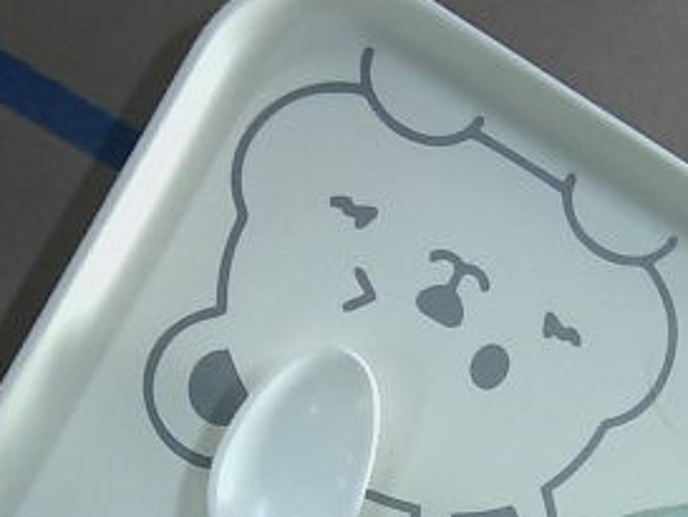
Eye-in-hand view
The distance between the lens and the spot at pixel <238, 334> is 254 millimetres.
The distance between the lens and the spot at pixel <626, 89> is 280 millimetres.
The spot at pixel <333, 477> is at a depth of 248 millimetres.
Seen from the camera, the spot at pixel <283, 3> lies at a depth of 253 millimetres.
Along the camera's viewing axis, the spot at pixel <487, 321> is 266 millimetres out.
